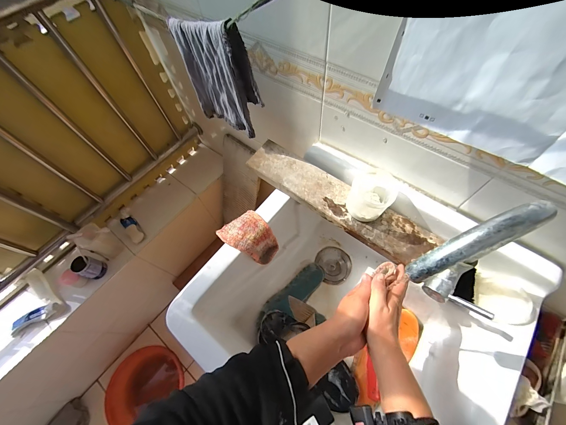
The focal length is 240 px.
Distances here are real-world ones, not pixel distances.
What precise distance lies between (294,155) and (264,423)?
0.517m

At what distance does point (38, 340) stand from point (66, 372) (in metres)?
0.323

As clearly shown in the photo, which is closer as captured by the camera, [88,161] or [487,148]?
[487,148]

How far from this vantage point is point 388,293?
0.389 m

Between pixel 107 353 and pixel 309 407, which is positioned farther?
pixel 107 353

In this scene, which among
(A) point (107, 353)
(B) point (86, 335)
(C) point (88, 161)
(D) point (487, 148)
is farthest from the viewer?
(A) point (107, 353)

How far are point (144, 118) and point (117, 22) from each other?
0.293m

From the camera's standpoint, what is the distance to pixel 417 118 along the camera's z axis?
1.143 feet

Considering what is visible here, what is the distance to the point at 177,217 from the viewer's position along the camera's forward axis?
3.339 ft

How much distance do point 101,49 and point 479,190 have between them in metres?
0.979

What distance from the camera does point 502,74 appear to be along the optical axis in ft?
0.882

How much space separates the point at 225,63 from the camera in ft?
1.525

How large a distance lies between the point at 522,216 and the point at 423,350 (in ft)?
1.634

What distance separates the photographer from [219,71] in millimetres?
496

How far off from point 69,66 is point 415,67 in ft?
2.760

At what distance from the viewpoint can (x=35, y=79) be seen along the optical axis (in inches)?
24.36

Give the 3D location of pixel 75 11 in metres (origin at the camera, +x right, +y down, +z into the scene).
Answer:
(-0.492, -0.476, 0.578)

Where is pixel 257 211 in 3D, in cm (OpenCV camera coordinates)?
(-6.1, -0.2, 59.1)

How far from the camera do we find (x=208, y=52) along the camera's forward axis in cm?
47.7

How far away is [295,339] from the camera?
13.34 inches

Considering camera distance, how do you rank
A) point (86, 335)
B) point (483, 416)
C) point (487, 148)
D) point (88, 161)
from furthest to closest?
point (86, 335) → point (88, 161) → point (483, 416) → point (487, 148)

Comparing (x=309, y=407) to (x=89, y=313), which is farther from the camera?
(x=89, y=313)

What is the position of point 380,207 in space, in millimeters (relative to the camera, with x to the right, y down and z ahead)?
(186, -10, 465)
